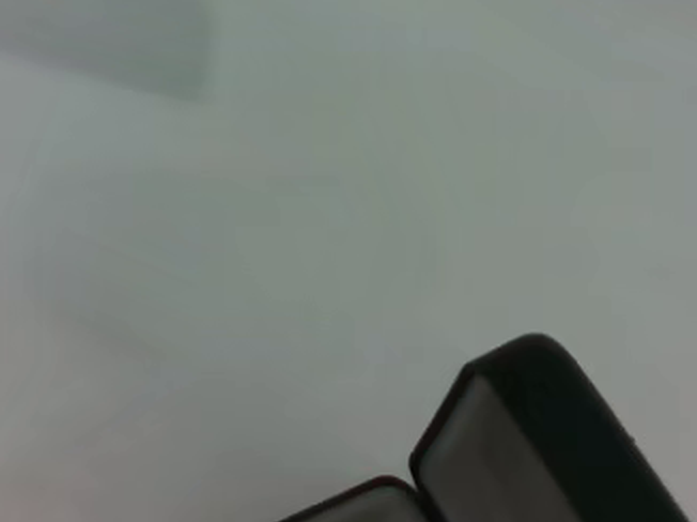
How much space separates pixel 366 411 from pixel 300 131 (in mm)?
98

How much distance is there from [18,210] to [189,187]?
0.176 feet

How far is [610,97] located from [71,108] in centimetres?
24.1

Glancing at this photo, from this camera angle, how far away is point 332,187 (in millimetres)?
404

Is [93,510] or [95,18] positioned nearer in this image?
[93,510]

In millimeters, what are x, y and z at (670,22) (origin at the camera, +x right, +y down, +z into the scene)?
(143, -106, 572)

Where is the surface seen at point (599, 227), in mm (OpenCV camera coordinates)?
(91, -12, 468)

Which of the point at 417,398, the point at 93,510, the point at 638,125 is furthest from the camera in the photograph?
the point at 638,125

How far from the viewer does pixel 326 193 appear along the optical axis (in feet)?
1.32

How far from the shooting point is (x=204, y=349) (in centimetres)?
34.4

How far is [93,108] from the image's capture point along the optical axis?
1.212 ft

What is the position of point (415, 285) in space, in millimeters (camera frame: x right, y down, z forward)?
(21, 8, 400)

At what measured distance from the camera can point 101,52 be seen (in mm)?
384

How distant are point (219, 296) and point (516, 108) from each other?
0.563ft

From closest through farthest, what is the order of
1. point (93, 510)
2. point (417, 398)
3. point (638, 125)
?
1. point (93, 510)
2. point (417, 398)
3. point (638, 125)

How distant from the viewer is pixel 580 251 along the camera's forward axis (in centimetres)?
45.3

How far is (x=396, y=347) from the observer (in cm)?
38.2

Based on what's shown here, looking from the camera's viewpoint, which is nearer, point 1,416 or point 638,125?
point 1,416

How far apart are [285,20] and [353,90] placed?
0.110ft

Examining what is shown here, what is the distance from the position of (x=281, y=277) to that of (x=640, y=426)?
0.13 m

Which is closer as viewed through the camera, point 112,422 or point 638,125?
point 112,422

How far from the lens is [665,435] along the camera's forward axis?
0.42 meters

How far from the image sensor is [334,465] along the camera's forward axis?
1.134ft
